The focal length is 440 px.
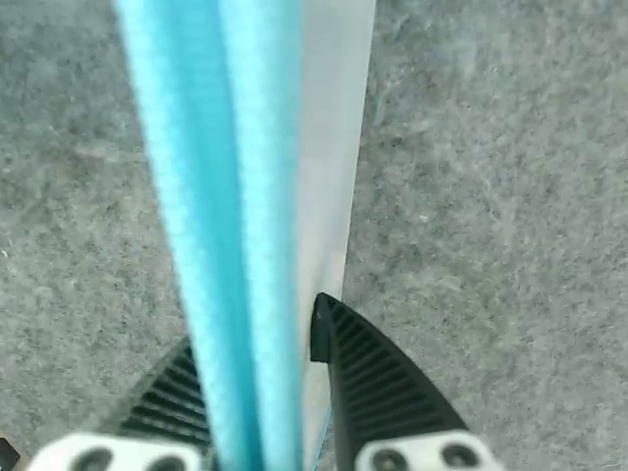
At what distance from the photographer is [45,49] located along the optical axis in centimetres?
14.3

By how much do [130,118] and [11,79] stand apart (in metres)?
0.039

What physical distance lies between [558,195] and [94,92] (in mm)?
173

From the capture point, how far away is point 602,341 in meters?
0.202

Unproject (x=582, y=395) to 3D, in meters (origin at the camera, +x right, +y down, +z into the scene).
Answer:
(0.124, 0.077, 0.213)

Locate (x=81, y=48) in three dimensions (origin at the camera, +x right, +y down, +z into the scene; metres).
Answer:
(-0.078, -0.061, 0.143)

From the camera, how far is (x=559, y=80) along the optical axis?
0.158m

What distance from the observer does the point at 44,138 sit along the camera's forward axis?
153 millimetres

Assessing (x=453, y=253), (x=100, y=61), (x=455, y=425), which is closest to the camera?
(x=455, y=425)

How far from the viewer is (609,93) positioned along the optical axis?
0.529ft

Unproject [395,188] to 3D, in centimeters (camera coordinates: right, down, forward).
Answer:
(2.7, -1.8, 16.8)

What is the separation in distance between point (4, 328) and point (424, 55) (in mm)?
192

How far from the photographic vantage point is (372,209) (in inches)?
6.71

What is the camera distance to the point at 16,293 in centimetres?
17.2

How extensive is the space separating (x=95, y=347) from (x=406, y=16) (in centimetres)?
17.4

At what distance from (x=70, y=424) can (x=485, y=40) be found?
0.229 m

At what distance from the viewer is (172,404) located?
8.8 cm

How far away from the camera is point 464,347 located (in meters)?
0.197

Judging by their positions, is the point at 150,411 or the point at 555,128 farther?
the point at 555,128

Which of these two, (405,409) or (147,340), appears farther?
(147,340)

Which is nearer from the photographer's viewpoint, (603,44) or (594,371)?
(603,44)

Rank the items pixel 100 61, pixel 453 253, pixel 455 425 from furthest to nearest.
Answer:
pixel 453 253, pixel 100 61, pixel 455 425

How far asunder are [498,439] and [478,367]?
0.047 metres
